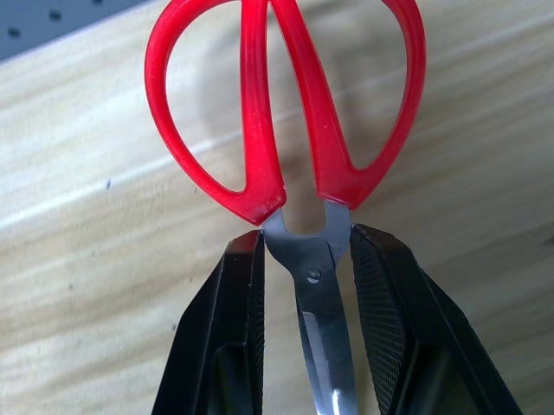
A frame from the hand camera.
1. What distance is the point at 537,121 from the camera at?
Roughly 13.6 cm.
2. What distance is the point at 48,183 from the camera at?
Roughly 16.4 cm.
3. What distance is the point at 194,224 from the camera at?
Roughly 14.8 cm.
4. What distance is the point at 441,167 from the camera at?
Roughly 13.6 cm.
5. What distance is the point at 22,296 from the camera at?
Roughly 15.7 cm.
